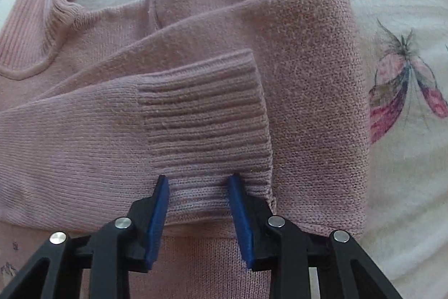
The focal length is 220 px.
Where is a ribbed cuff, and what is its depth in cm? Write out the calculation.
Position in the image: (205, 122)
Edge pixels: (193, 65), (226, 218)
Size in the image = sqrt((226 - 193)**2 + (218 - 65)**2) = 157 px
Physical size ~ 8.4 cm
Distance from the camera = focal length * physical size / size in the image = 220 * 8.4 / 157 = 11.8 cm
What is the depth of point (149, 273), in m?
0.124
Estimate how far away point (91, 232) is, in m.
0.136
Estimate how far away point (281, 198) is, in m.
0.107
